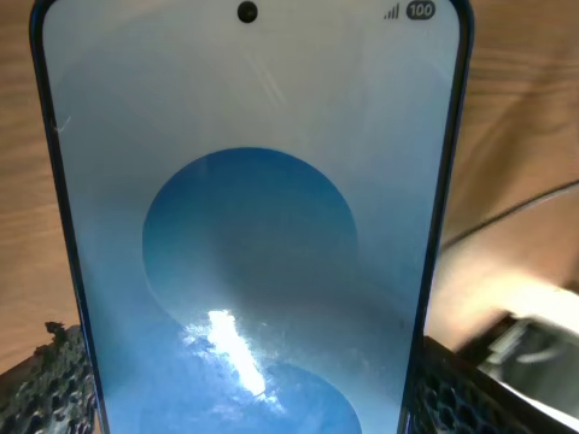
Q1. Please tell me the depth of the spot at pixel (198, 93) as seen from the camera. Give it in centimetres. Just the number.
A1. 7.2

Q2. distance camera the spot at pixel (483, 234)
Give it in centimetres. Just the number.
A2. 37.3

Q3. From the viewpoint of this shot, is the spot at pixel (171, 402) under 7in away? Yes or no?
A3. yes

